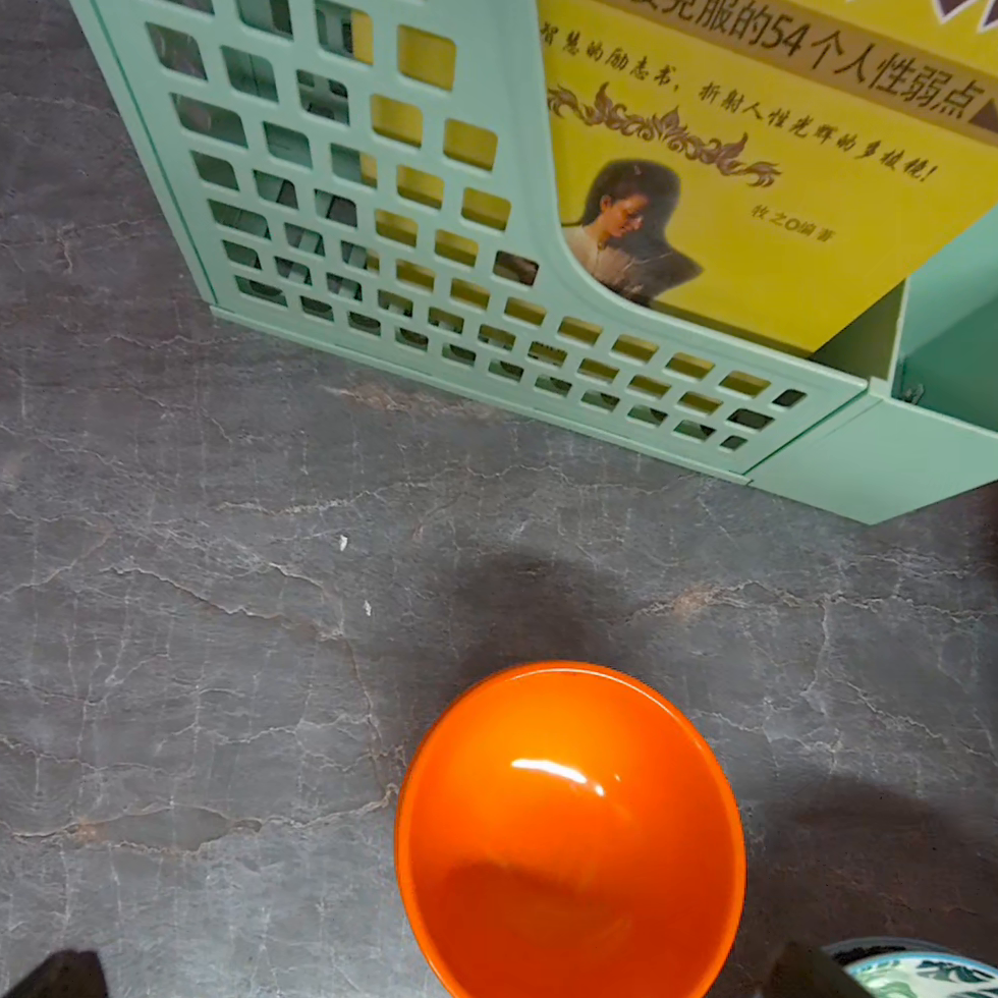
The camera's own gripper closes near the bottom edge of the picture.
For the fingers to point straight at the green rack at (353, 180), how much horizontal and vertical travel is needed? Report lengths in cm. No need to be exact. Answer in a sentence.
For a straight-on approach to the green rack, shift the end effector 2 centimetres to the left and 10 centimetres up.
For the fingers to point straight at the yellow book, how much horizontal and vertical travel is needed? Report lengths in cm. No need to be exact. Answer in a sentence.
For a straight-on approach to the yellow book, shift the end effector 9 centimetres to the right and 10 centimetres up.
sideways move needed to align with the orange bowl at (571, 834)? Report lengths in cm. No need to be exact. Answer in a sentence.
The left/right displacement of the orange bowl relative to the tool tip is 5 centimetres to the right.
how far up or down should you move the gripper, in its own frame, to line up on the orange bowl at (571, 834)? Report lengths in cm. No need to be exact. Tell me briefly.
Go 11 centimetres down.
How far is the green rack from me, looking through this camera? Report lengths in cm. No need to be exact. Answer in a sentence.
In this image, the depth of the green rack is roughly 21 centimetres.
